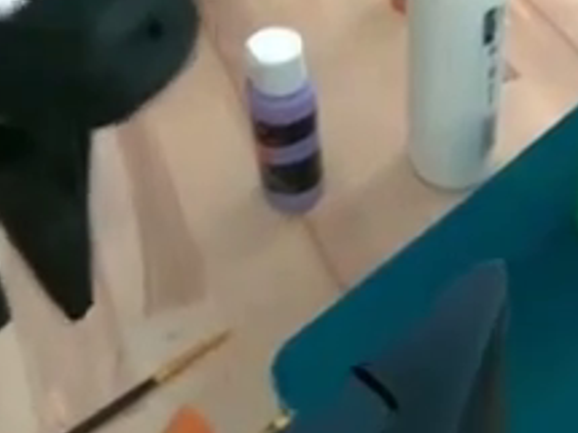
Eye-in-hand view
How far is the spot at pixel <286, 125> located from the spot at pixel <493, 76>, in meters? 0.104 meters
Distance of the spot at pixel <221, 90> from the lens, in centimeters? 55.3 centimeters
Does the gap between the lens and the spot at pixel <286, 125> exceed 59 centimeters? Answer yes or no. no
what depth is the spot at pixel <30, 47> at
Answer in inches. 10.3 inches
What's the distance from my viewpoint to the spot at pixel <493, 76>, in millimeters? 422 millimeters
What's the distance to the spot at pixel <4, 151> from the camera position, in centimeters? 29.7 centimeters
